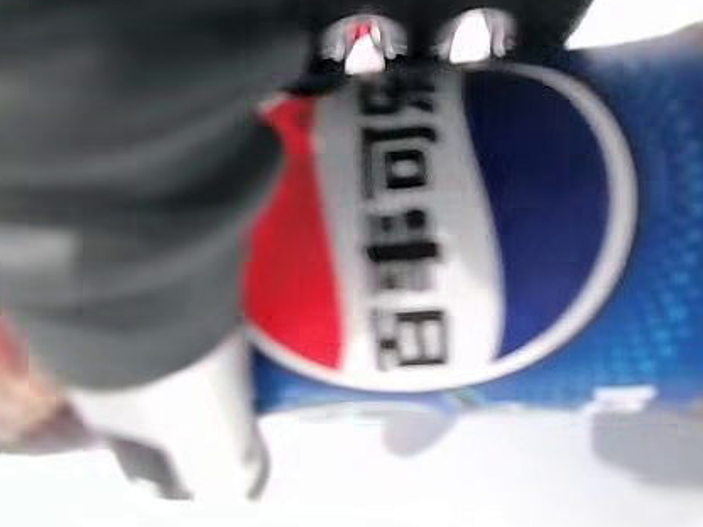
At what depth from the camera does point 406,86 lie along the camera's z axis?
2.99 inches

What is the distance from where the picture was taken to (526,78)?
77 millimetres

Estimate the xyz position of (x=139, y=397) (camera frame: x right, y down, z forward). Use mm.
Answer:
(-27, 17, 65)

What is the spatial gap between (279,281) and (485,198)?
31 mm

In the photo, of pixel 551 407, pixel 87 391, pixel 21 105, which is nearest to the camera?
pixel 21 105

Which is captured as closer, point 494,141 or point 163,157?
point 163,157

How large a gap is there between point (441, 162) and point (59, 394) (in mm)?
66

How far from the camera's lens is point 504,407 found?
0.092 metres

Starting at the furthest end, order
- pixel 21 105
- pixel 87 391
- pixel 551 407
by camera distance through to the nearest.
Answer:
1. pixel 551 407
2. pixel 87 391
3. pixel 21 105

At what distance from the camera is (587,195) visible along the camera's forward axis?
0.073 metres

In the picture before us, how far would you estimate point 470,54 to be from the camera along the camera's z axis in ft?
0.280

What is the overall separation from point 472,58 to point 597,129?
0.021 m

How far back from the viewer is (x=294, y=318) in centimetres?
8.0

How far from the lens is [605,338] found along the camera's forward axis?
74 millimetres

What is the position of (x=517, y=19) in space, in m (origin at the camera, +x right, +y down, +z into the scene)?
(0.024, -0.036, 0.083)

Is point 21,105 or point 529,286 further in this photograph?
point 529,286

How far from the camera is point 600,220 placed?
0.236ft

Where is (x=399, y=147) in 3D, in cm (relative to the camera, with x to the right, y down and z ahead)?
(0.6, -1.5, 7.4)

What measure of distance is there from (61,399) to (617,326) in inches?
3.23

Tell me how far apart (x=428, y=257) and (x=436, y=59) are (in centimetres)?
3.0

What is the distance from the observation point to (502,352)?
8.2 centimetres

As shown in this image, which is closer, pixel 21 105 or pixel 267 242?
pixel 21 105

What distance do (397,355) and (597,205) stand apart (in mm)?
35
